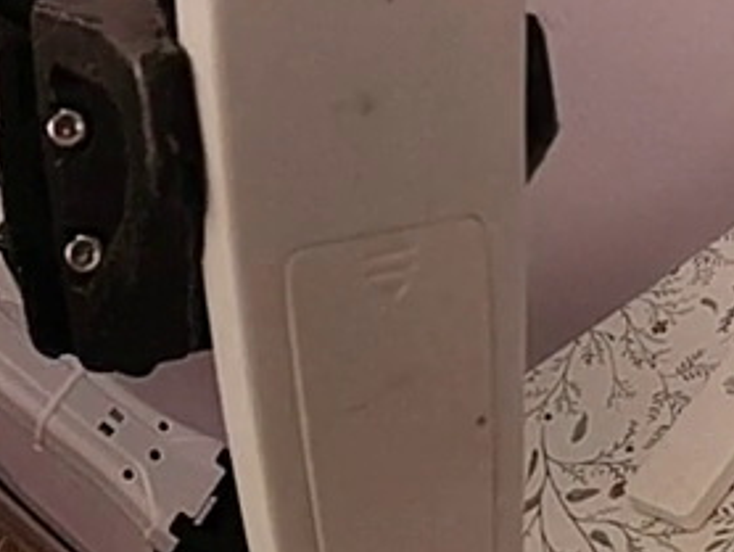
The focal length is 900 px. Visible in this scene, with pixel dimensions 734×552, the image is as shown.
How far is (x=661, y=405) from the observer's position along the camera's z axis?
541 mm

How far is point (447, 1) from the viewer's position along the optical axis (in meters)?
0.09

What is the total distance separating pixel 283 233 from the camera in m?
0.09

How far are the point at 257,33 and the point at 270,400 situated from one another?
37 mm

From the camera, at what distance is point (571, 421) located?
587 millimetres

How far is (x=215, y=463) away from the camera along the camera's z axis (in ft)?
1.58

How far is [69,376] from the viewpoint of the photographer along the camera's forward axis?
46.8cm

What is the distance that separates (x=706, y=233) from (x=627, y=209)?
0.08 m

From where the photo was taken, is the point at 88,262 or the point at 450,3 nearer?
the point at 450,3

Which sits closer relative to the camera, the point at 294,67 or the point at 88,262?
the point at 294,67

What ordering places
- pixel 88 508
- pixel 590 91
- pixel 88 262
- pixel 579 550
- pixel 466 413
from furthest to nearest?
1. pixel 88 508
2. pixel 590 91
3. pixel 579 550
4. pixel 88 262
5. pixel 466 413

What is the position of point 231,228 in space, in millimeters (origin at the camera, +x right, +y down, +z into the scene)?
(-13, -4, 85)

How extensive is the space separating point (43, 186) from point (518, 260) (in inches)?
3.52

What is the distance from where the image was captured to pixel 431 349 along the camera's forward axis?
98 millimetres

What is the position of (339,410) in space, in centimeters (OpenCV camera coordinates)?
(-0.3, 1.4, 9.6)

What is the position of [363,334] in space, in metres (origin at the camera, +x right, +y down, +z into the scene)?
(0.000, 0.006, 0.094)

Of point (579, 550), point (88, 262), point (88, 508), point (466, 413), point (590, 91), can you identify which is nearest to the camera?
point (466, 413)

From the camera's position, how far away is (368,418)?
0.10m

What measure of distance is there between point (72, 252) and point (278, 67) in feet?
0.24

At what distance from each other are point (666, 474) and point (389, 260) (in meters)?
0.43

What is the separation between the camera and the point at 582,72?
638 mm

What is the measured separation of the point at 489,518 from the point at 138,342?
58mm

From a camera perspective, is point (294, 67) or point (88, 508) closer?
point (294, 67)
